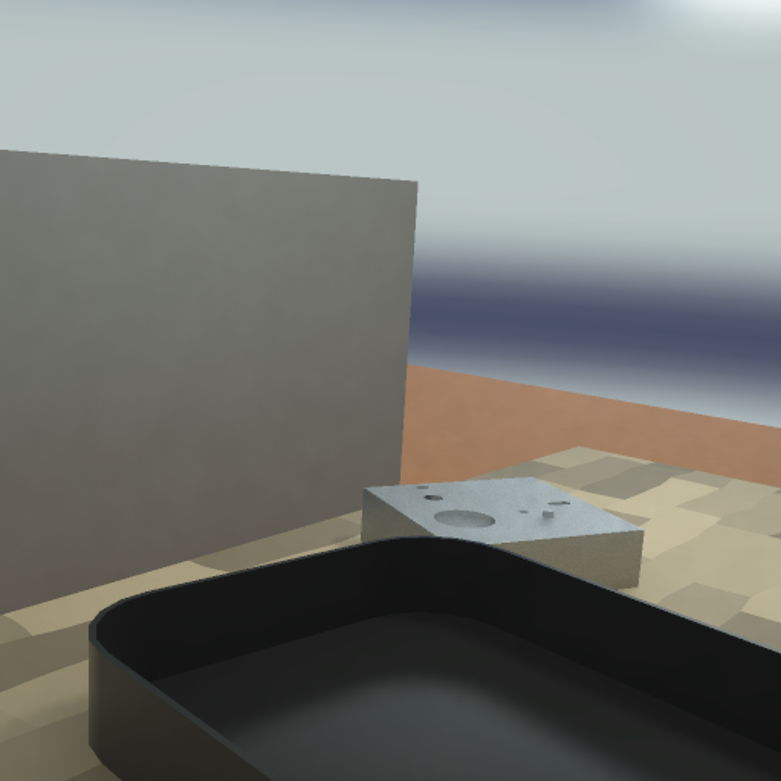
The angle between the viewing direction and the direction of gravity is 80°.
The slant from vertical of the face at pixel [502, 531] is 88°.
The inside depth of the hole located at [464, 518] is 0.004 metres.
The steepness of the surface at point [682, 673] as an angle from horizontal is 90°.
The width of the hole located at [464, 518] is 0.054 metres.
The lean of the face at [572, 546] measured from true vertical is 0°.
